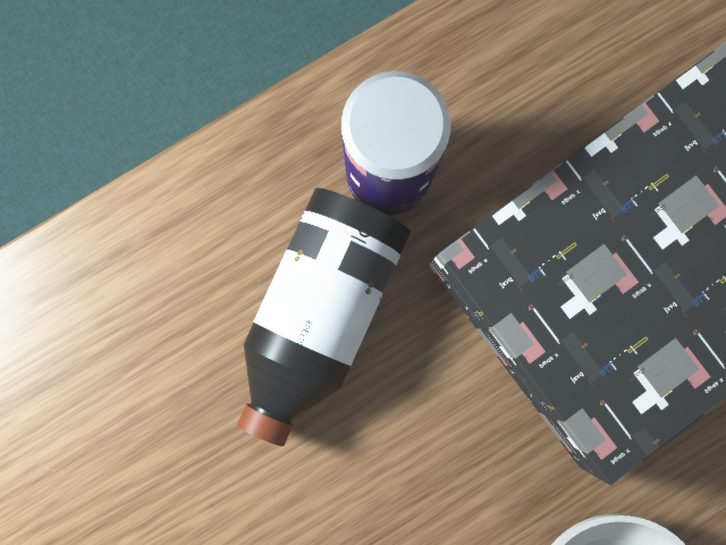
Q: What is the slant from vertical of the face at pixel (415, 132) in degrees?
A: ~90°
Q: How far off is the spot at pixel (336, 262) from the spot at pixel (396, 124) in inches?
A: ~4 in
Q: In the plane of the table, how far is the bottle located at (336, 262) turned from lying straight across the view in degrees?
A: ~66°
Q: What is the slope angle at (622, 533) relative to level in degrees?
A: ~38°
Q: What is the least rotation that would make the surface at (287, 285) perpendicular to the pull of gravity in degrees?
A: ~40°
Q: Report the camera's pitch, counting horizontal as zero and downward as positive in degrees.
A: ~86°
